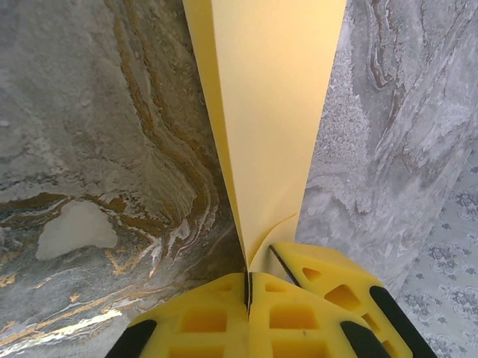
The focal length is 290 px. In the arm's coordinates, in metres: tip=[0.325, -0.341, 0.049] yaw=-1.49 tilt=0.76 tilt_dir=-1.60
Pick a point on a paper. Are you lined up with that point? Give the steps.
Paper: at (269, 112)
Going straight down, the gripper lands at: (188, 239)
Gap right in the image ≈ 0.036 m
Gap up in the image ≈ 0.044 m
Image right, in the arm's axes = (cos(yaw), sin(yaw)) = (cos(-1.49), sin(-1.49)) = (0.081, -0.997)
Image up, in the arm's axes = (-sin(yaw), cos(yaw)) = (0.997, 0.081)
Move = gap right * image right + gap up * image up = 0.036 * (0.081, -0.997) + 0.044 * (0.997, 0.081) = (0.047, -0.032) m
Goal = tip + move = (0.325, -0.341) + (0.047, -0.032) = (0.372, -0.373) m
Distance to move = sqrt(0.047^2 + (-0.032)^2) = 0.057 m
Lined up (within 0.02 m)? 0.057 >= 0.02, so no
